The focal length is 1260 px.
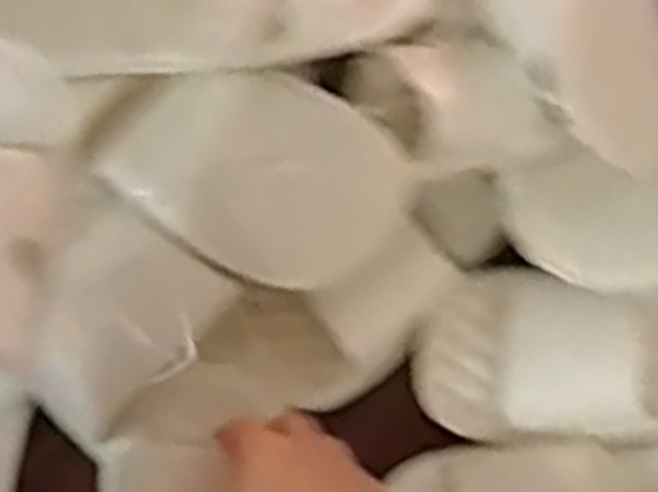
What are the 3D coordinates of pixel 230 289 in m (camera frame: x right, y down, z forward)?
(-0.057, 0.025, 0.716)

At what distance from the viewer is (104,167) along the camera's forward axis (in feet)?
2.336

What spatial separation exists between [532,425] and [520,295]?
3.13 inches

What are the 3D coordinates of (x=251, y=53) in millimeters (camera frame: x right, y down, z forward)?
(-43, -106, 704)

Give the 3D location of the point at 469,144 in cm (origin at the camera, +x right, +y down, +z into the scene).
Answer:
(8.1, -5.8, 73.7)

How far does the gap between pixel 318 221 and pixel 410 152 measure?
0.070m

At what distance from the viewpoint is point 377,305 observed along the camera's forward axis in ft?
2.394

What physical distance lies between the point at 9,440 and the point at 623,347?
346mm

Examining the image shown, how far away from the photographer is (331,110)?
0.698 m

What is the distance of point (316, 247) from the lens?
2.304 ft

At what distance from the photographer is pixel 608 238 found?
0.729 metres

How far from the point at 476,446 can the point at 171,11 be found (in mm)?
300

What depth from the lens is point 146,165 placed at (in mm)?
709

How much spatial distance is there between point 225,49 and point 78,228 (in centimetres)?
13.0

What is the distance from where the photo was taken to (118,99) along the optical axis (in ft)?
2.325

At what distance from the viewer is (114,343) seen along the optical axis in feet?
2.338

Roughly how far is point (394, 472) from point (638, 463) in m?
0.137

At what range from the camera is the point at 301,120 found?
2.291 feet
